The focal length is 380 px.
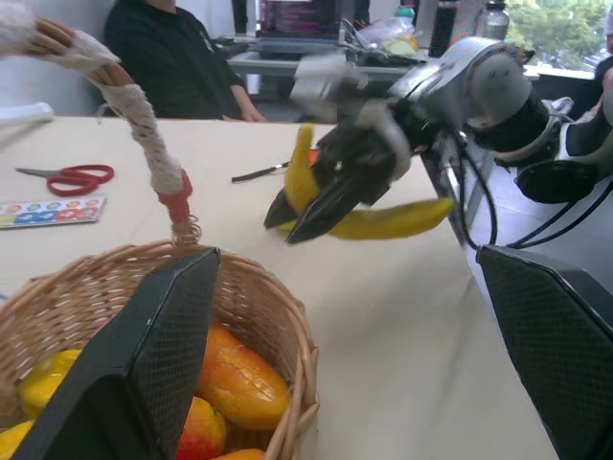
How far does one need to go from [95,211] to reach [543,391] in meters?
0.56

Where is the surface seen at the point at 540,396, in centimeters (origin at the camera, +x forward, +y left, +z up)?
(7.5, -4.7, -3.3)

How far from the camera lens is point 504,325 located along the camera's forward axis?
89mm

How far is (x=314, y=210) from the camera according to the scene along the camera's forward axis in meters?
0.28

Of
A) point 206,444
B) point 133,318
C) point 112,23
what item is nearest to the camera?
point 133,318

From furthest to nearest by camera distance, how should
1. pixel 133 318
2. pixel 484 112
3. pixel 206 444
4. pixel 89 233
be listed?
pixel 89 233
pixel 484 112
pixel 206 444
pixel 133 318

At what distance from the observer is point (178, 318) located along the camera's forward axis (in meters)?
0.07

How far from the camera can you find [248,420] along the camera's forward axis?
9.07 inches

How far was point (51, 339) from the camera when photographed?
25.1cm

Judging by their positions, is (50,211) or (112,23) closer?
(50,211)

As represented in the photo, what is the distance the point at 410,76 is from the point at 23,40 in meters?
0.28

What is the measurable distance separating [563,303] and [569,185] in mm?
354

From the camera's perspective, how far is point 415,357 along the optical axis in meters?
0.33

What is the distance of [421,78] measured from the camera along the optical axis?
12.09 inches

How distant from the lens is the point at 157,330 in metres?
0.06

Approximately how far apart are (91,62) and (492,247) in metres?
0.15

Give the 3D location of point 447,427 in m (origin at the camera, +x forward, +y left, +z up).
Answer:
(0.282, -0.108, -0.148)

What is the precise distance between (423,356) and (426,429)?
0.223ft

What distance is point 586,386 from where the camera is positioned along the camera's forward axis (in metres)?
0.06

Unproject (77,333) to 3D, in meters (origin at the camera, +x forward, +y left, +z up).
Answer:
(0.263, 0.158, -0.072)

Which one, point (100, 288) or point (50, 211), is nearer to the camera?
point (100, 288)

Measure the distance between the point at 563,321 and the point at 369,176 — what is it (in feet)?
0.69

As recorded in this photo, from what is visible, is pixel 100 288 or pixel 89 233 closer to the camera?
pixel 100 288
